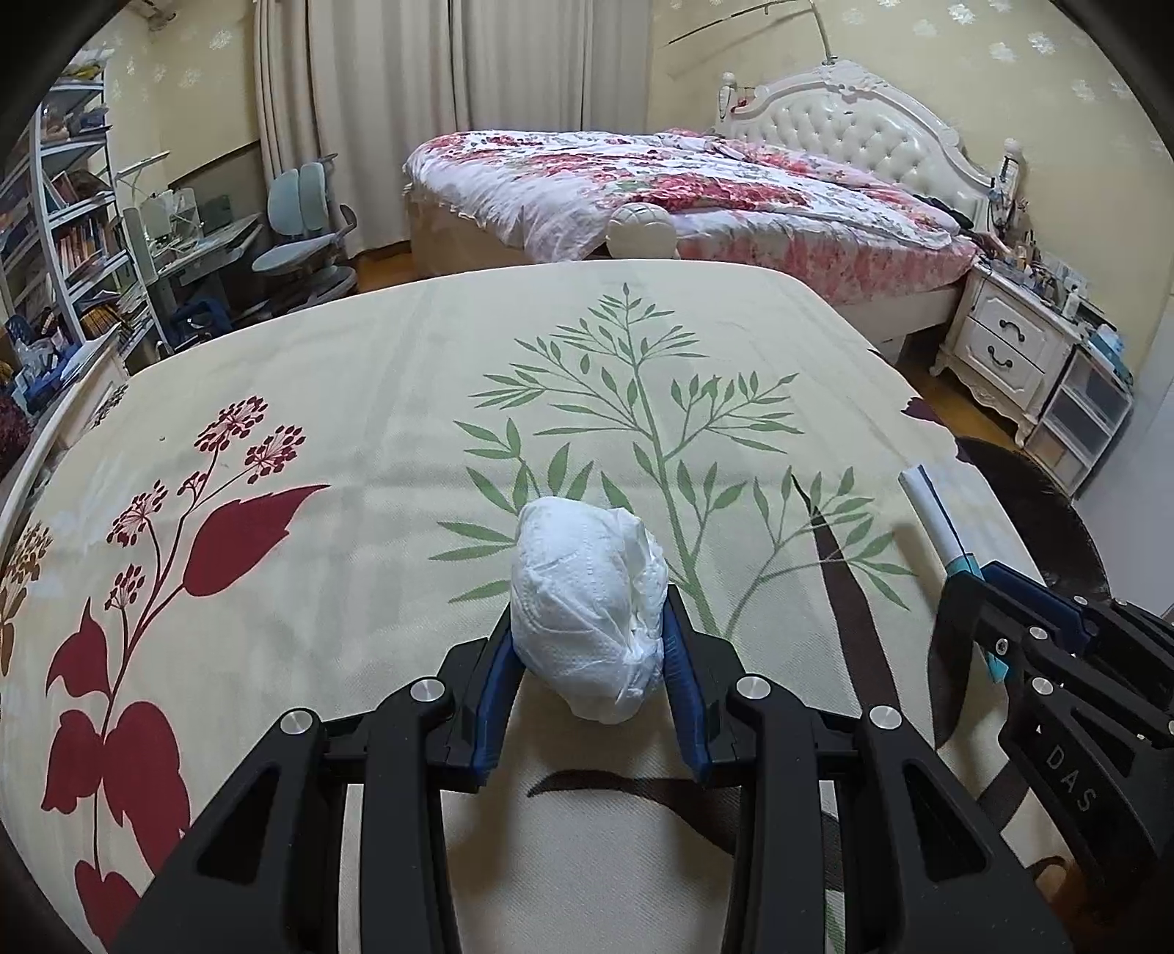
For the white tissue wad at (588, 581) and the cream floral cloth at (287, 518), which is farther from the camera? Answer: cream floral cloth
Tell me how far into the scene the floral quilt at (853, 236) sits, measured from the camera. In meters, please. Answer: 0.746
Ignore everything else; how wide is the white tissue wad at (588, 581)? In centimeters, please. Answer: 3.4
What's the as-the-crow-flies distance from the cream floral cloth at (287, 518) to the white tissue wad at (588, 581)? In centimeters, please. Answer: 14.9
